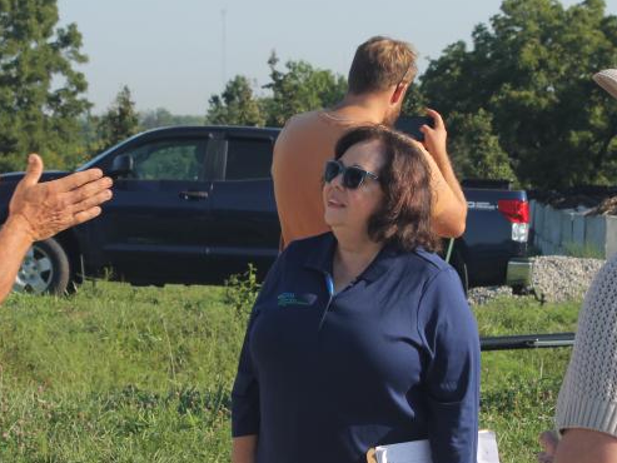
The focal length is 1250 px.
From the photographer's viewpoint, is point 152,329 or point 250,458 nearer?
point 250,458

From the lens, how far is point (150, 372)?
9.38 m

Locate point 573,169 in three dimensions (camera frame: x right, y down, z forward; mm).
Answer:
(10153, -2376, 47968)

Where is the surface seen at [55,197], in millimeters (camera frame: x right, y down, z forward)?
(-634, -86, 3118)

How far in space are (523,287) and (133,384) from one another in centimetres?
608

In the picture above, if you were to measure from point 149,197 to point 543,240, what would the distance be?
43.2ft

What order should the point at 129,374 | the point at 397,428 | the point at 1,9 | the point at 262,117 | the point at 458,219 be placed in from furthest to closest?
1. the point at 1,9
2. the point at 262,117
3. the point at 129,374
4. the point at 458,219
5. the point at 397,428

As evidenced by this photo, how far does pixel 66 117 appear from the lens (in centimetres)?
6375

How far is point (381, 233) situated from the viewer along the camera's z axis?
131 inches

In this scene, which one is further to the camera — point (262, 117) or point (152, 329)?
point (262, 117)

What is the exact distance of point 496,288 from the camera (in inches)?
592

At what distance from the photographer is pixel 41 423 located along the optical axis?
21.6ft

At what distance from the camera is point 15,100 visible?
60935 mm

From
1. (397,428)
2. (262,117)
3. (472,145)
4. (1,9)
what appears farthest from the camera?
(1,9)

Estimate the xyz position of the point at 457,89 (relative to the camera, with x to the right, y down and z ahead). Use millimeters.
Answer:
(6278, -5989, 52598)

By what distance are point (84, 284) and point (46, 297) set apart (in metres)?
1.14

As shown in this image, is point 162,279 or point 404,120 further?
point 162,279

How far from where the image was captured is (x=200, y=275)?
1297 centimetres

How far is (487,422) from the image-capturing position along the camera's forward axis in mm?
7202

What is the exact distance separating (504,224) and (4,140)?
1933 inches

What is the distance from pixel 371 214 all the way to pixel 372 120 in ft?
2.85

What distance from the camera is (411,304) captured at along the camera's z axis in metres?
3.21

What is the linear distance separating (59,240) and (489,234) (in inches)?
176
